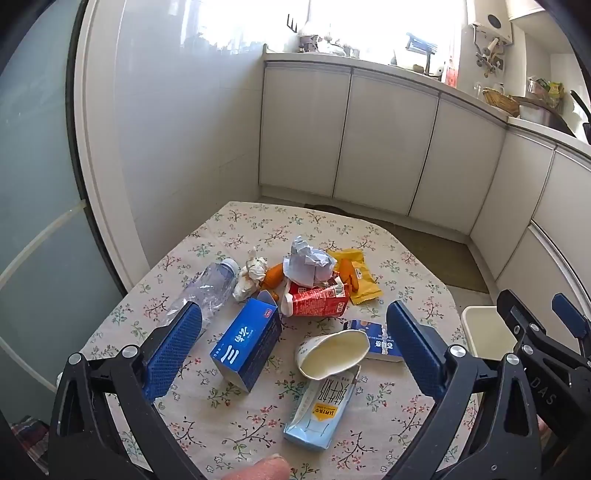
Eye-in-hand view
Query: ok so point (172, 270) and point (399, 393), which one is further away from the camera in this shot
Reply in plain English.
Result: Between point (172, 270) and point (399, 393), the more distant from the lens is point (172, 270).
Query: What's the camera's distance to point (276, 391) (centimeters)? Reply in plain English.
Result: The estimated depth of point (276, 391) from the camera is 24.4cm.
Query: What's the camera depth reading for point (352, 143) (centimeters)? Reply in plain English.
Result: The distance between the lens and point (352, 143) is 94.5cm.
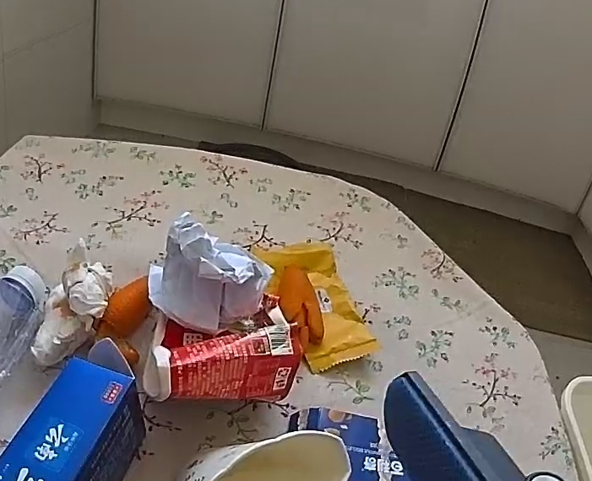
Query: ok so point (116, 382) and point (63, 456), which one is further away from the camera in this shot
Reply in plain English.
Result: Between point (116, 382) and point (63, 456), the more distant from the lens is point (116, 382).
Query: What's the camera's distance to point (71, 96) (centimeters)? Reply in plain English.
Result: The estimated depth of point (71, 96) from the camera is 99.5cm.
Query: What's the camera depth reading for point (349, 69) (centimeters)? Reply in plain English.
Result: The distance between the lens and point (349, 69) is 104.0cm.
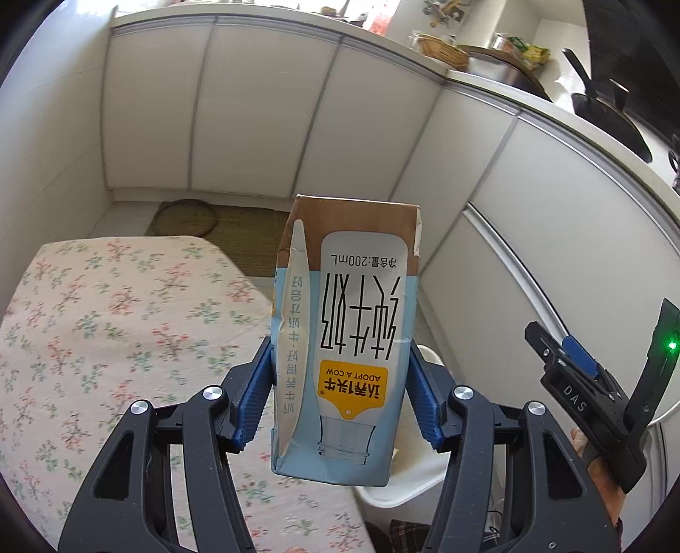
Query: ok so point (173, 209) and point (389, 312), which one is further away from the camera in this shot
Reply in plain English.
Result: Between point (173, 209) and point (389, 312), the more distant from the lens is point (173, 209).
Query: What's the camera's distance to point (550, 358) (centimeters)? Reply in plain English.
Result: The estimated depth of point (550, 358) from the camera is 13.9cm.
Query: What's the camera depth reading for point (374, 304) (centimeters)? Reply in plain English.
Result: The distance between the lens and point (374, 304) is 9.4cm.
